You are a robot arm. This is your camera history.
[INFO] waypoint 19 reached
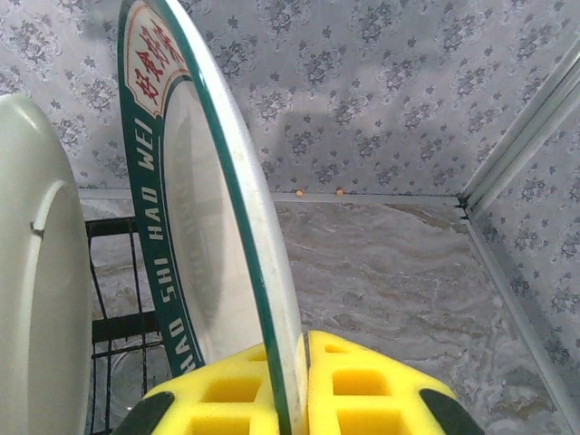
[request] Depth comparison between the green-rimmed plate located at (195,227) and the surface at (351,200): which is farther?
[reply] It would be the surface at (351,200).
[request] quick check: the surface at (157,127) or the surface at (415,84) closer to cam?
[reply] The surface at (157,127) is closest.
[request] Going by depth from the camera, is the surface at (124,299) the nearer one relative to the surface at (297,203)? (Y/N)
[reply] Y.
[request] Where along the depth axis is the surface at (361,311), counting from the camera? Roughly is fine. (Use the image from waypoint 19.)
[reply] 51 cm.
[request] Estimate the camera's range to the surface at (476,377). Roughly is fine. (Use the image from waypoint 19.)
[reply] The depth is 47 cm.
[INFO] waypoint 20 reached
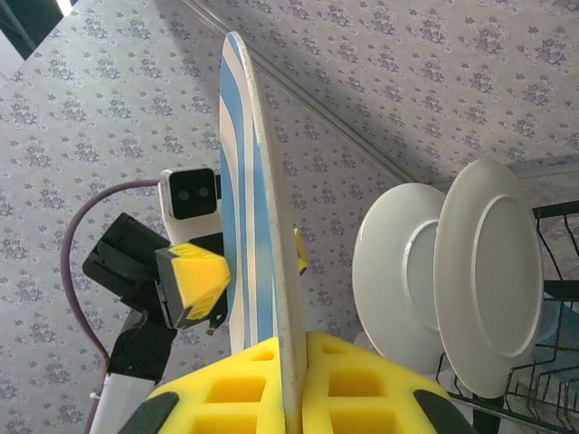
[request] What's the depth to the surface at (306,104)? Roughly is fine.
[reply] The camera is 91 cm from the surface at (306,104).
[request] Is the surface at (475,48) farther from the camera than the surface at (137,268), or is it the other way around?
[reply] The surface at (475,48) is more distant.
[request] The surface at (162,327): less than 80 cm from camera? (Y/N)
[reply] Y.
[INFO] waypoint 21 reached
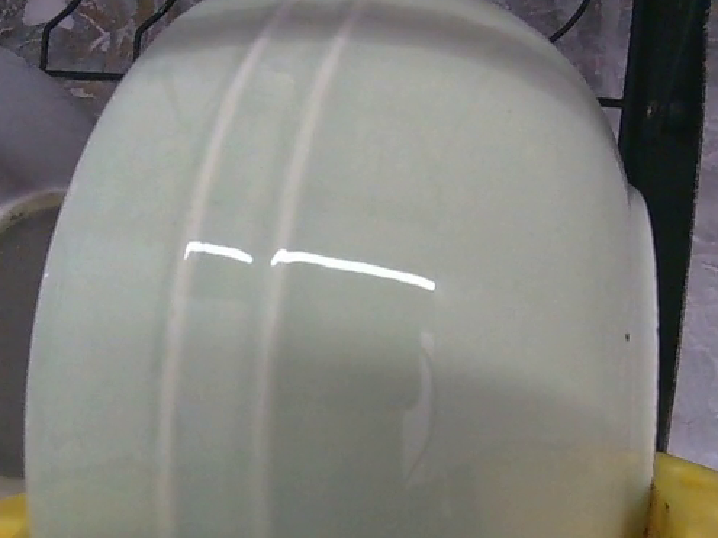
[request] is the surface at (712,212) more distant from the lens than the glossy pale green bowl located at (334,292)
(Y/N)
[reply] Y.
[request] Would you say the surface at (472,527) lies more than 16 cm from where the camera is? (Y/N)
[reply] N.
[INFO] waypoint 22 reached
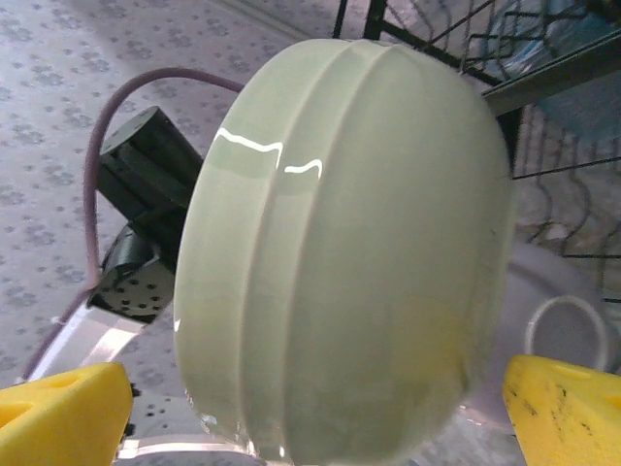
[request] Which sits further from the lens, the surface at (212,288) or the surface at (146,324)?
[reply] I think the surface at (146,324).
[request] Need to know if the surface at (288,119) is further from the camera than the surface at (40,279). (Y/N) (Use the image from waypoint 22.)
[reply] N.
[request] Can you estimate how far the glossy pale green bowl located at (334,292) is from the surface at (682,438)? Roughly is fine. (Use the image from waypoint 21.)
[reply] Approximately 21 cm.
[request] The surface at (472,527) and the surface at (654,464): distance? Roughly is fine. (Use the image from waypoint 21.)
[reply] 4 cm or so.
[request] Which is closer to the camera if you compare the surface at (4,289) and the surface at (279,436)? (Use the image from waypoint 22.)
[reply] The surface at (279,436), by the look of it.
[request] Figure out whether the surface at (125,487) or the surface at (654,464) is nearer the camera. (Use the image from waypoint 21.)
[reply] The nearer one is the surface at (125,487).
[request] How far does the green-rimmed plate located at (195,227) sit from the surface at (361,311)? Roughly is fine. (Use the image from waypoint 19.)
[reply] 37 cm
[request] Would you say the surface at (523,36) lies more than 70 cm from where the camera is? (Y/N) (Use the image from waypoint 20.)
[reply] N.
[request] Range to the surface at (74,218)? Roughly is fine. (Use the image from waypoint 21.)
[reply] About 7 cm from the camera.
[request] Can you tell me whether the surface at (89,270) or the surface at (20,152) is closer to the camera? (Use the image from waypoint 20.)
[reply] Going with the surface at (89,270).
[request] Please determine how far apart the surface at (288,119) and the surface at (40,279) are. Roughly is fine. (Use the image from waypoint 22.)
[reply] Around 79 cm.
